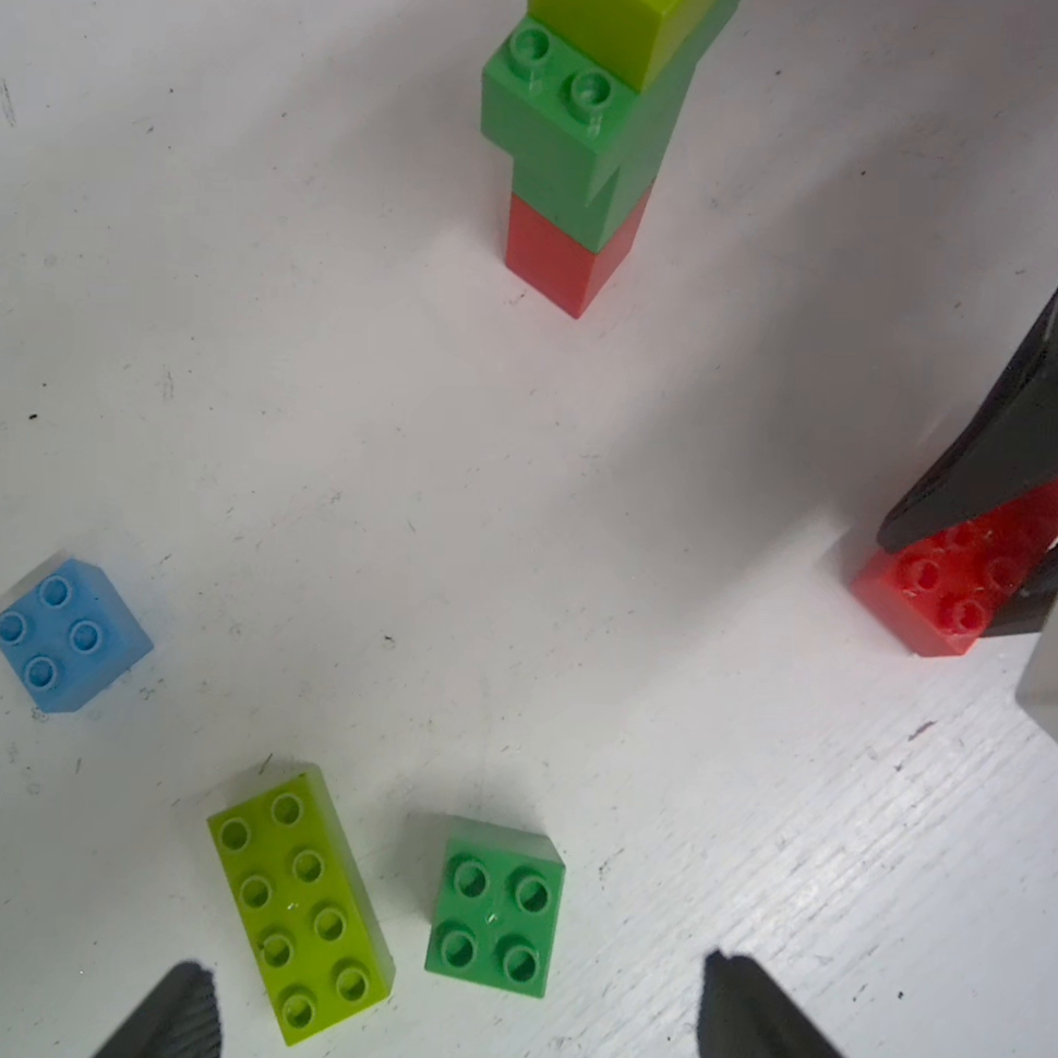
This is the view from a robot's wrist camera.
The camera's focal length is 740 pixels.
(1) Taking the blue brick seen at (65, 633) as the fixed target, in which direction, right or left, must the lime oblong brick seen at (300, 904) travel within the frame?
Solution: Left.
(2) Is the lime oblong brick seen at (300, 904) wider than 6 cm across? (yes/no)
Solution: No.
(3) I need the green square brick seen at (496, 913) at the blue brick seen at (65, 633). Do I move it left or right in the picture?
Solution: Left.
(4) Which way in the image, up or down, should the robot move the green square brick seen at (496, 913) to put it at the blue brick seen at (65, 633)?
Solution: Up.
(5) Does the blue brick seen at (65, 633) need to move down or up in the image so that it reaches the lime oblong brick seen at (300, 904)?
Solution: Down.
